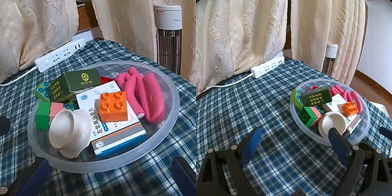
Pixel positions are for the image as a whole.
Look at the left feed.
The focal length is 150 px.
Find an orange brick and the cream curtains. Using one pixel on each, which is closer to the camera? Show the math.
Orange brick: at (113, 106), depth: about 17.3 cm
Cream curtains: at (1, 17), depth: about 29.8 cm
Depths: 17.3 < 29.8
Closer: orange brick
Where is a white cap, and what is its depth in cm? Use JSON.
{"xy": [70, 130], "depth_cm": 16.8}
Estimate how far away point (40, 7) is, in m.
0.372
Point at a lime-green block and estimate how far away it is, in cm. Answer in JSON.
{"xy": [41, 90], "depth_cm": 23.0}
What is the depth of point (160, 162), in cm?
15.6
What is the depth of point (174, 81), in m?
0.251
